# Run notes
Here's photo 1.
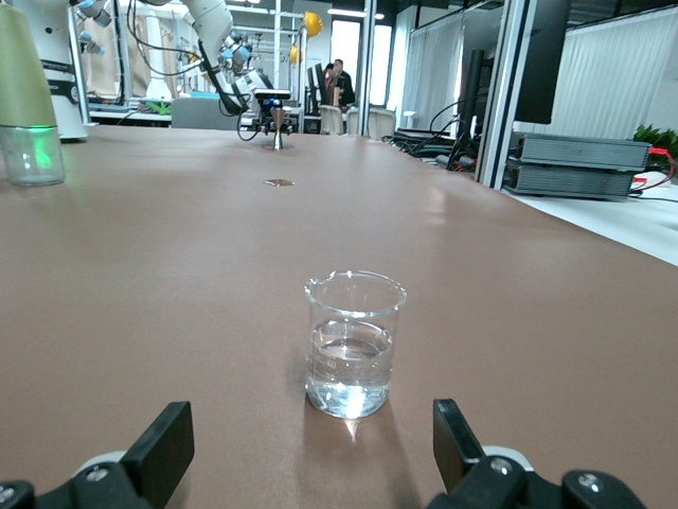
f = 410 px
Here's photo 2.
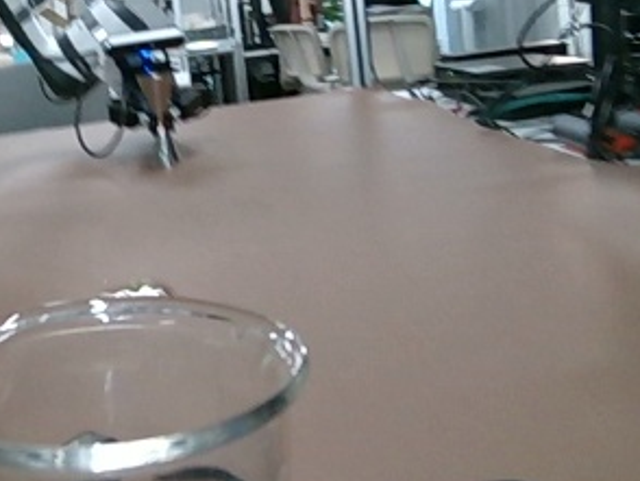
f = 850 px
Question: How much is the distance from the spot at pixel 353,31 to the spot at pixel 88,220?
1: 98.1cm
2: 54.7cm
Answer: 1

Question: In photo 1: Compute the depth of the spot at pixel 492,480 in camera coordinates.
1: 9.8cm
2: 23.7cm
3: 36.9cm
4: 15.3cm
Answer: 1

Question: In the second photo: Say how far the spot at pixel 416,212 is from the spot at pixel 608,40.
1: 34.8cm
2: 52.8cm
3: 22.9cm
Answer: 2

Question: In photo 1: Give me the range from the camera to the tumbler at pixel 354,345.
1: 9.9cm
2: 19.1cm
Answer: 2

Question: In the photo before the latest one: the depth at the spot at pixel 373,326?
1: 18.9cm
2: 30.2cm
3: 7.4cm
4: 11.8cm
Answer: 1

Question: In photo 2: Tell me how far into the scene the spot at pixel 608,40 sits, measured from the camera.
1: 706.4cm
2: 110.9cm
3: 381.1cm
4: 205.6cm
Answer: 2

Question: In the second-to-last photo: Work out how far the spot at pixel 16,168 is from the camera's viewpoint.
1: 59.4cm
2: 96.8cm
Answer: 1

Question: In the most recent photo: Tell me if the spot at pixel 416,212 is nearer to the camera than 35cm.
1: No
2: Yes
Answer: 1

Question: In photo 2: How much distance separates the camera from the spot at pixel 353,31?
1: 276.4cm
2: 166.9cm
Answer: 2

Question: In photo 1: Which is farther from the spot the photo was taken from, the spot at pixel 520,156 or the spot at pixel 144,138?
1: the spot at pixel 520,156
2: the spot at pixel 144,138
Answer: 2

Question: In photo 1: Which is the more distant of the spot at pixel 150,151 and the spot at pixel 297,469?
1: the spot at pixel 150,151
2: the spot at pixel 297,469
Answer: 1

